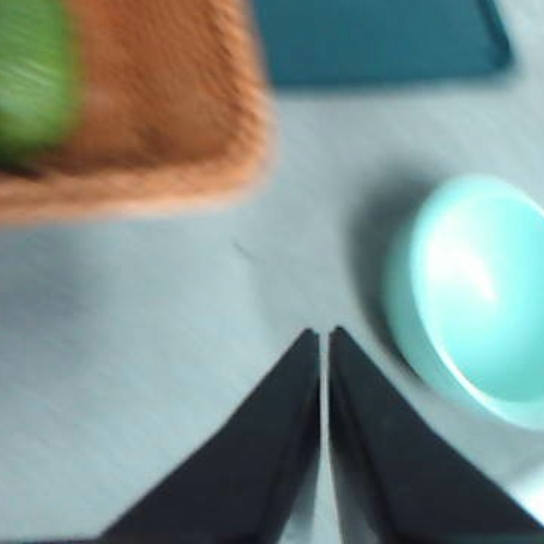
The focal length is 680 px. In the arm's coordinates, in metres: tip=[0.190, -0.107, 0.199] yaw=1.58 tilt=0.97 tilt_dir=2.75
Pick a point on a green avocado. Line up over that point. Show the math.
Green avocado: pixel (8, 57)
Spot straight below the gripper: (95, 467)
Offset right in the image ~ -0.065 m
Offset up in the image ~ 0.128 m
Image right, in the arm's axes = (cos(yaw), sin(yaw)) = (cos(1.58), sin(1.58)) = (-0.009, 1.000)
Image up, in the arm's axes = (-sin(yaw), cos(yaw)) = (-1.000, -0.009)
Move = offset right * image right + offset up * image up = -0.065 * (-0.009, 1.000) + 0.128 * (-1.000, -0.009) = (-0.127, -0.066) m
New position = tip + move = (0.190, -0.107) + (-0.127, -0.066) = (0.063, -0.173) m
Distance to move = sqrt((-0.127)**2 + (-0.066)**2) = 0.143 m
Lined up to begin with (within 0.02 m)? 0.143 >= 0.02, so no
